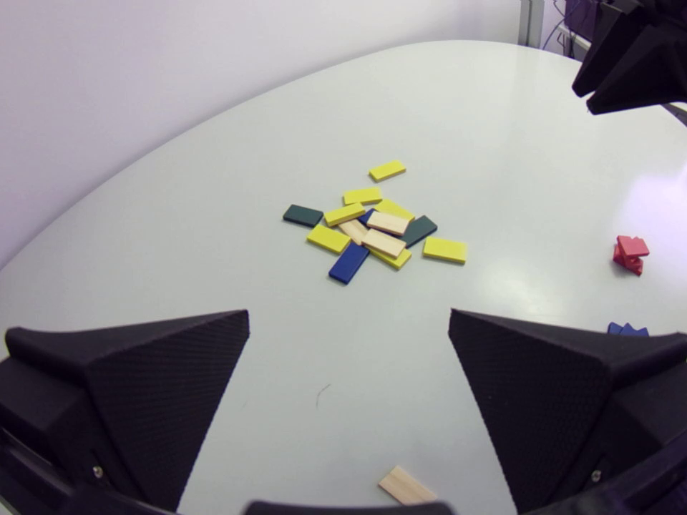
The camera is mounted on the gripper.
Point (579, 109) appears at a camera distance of 45.9 cm.
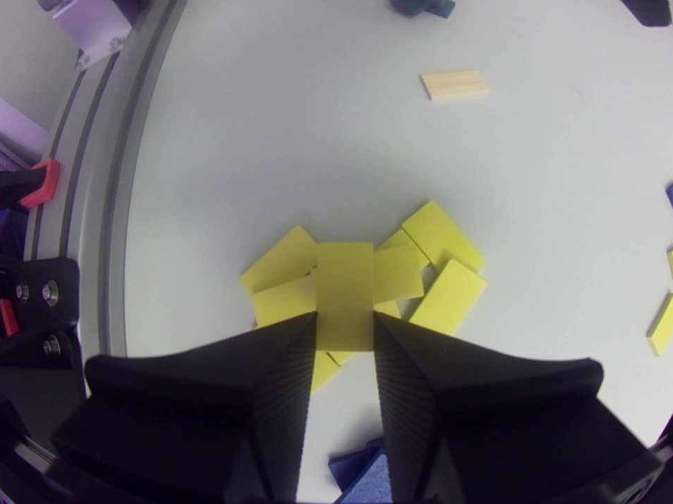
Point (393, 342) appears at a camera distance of 9.0 cm.
